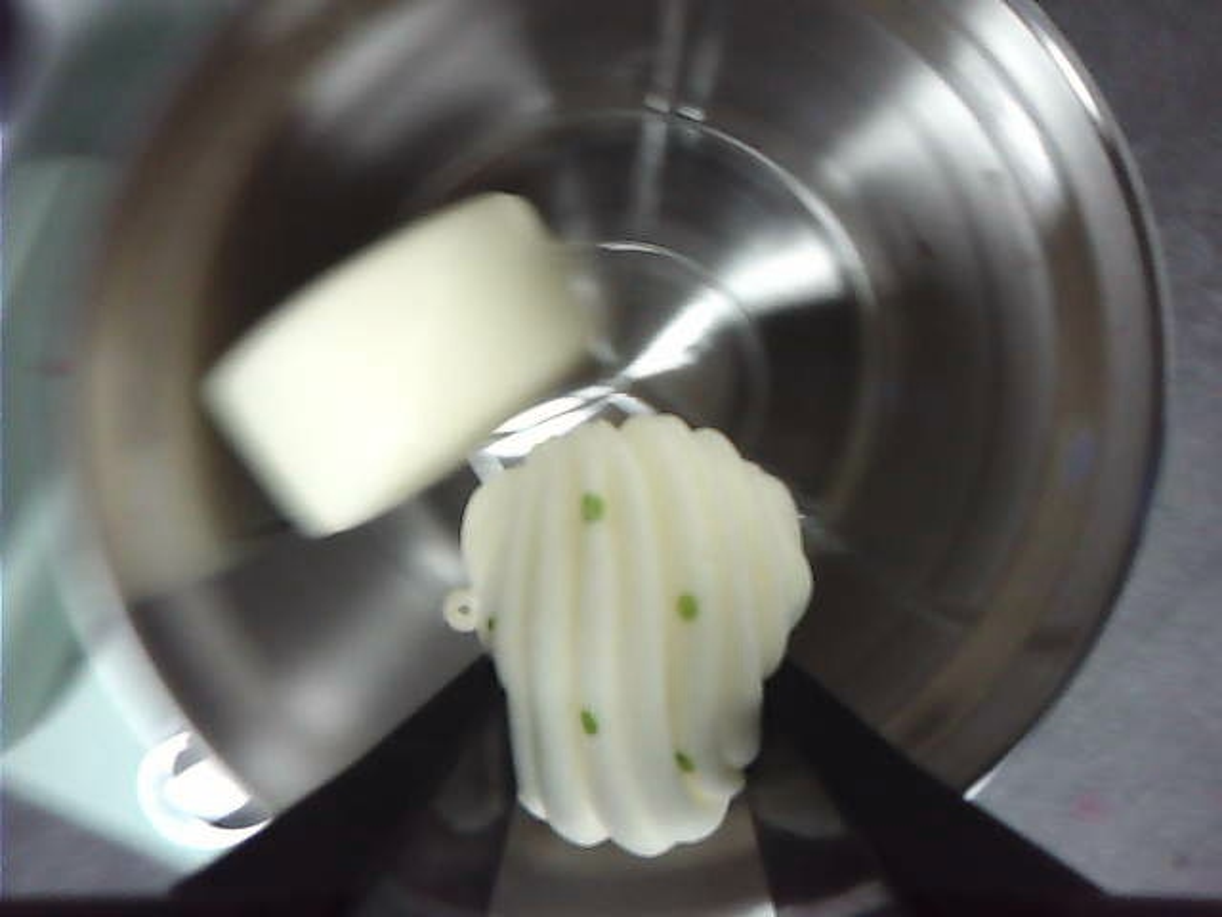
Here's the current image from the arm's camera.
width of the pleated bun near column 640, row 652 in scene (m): 0.041
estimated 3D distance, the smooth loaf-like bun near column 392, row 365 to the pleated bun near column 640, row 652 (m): 0.065
